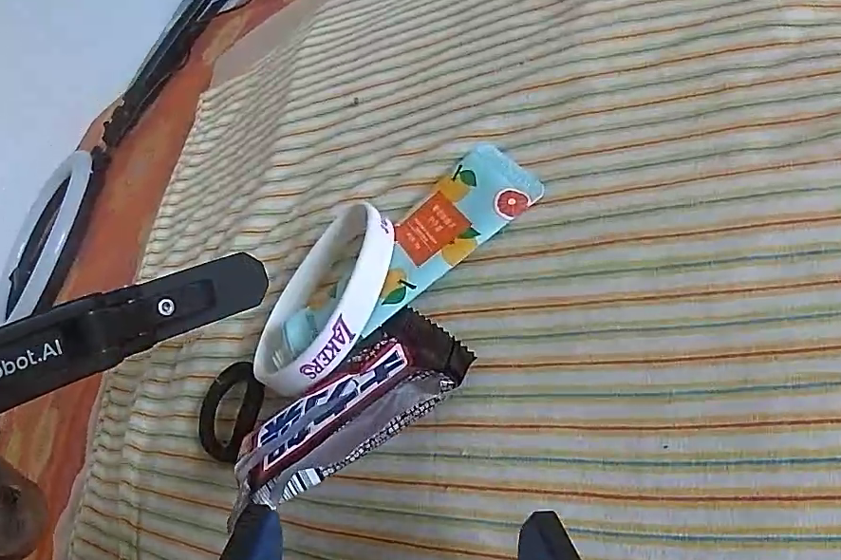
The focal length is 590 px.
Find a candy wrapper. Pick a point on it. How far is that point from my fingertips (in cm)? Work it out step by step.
Where the fingertips would meet: pixel (395, 526), depth: about 12.9 cm
Candy wrapper: pixel (410, 363), depth: about 17.4 cm
Forward = object depth - fingertip depth = 17.4 - 12.9 = 4.5 cm
Right of the fingertips: about 0.5 cm
Down from the fingertips: about -3.7 cm
Straight-line distance = sqrt(forward^2 + right^2 + down^2) = sqrt(4.5^2 + 0.5^2 + (-3.7)^2) = 5.8 cm
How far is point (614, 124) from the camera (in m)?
0.169
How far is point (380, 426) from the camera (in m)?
0.169
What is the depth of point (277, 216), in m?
0.267
